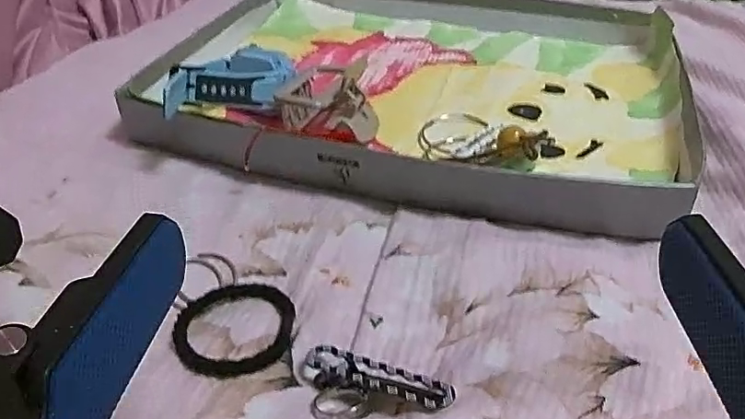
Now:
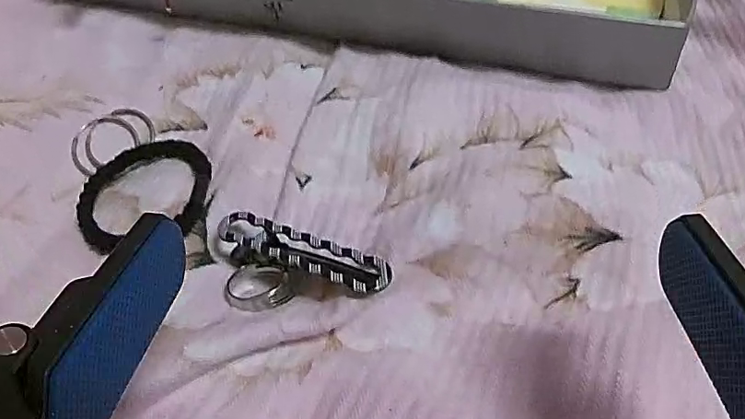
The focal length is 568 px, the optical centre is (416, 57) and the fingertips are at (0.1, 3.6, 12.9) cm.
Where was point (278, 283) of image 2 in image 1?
[358, 402]
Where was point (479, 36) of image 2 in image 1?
[520, 202]
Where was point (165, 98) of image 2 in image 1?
[245, 245]
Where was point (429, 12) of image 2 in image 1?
[477, 182]
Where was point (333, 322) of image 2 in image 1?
out of view
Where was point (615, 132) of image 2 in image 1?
[635, 278]
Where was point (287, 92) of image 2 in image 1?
[357, 247]
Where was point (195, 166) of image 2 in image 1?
[279, 306]
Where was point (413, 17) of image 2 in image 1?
[464, 186]
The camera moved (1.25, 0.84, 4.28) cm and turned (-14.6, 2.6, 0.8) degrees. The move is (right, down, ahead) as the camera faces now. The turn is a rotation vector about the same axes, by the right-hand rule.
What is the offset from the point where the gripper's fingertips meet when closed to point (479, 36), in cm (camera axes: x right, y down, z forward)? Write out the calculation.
Match in image 1: (520, 202)
Lens distortion: too large to triangulate
Depth ~ 22.5 cm
Right of the camera = (x - centre x) * depth / focal length = (479 - 416) * 22.5 / 568 = 2.5 cm
Down from the camera = (y - centre y) * depth / focal length = (36 - 57) * 22.5 / 568 = -0.8 cm
Offset = (right, down, depth) - fingertips = (2.5, -0.8, 22.5) - (0.1, 3.6, 12.9) = (2.4, -4.4, 9.6) cm
Between the fingers? no
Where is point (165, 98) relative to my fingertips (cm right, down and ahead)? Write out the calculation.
Match in image 1: (245, 245)
Lens distortion: too large to triangulate
Depth ~ 21.8 cm
Right of the camera ~ -10.4 cm
Down from the camera ~ 1.7 cm
Offset = (right, down, depth) - fingertips = (-10.4, 1.7, 21.8) - (0.1, 3.6, 12.9) = (-10.5, -1.9, 8.9) cm
Between the fingers? no
